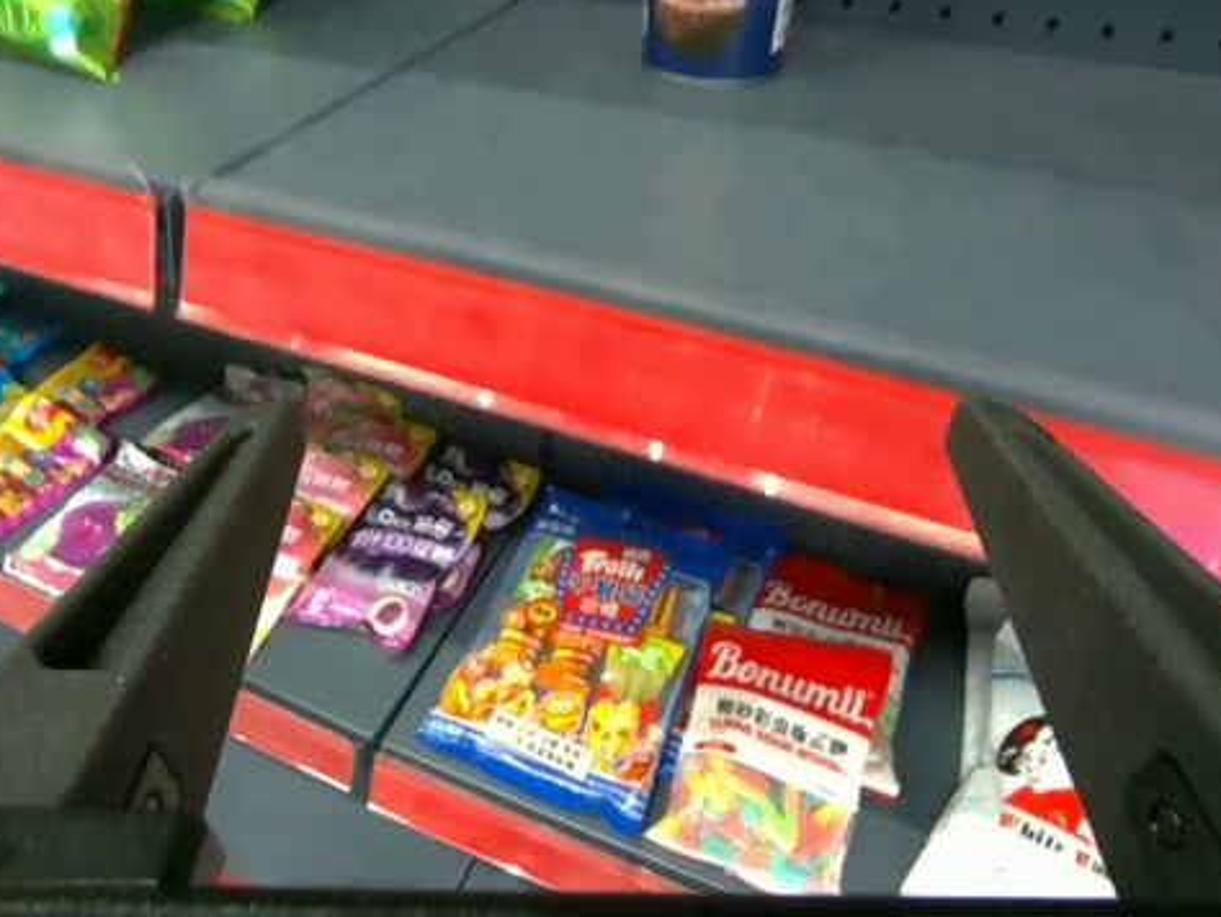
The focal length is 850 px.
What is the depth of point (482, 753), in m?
0.559
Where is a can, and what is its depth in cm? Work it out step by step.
Pixel: (709, 52)
Edges: (645, 37), (786, 37)
Size in the image = 786 - 645 = 141 px
Actual size ≈ 6.2 cm
Distance from the camera = focal length × actual size / size in the image = 850 × 6.2 / 141 = 37.4 cm
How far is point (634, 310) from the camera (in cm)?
24.1
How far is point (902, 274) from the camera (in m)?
0.254
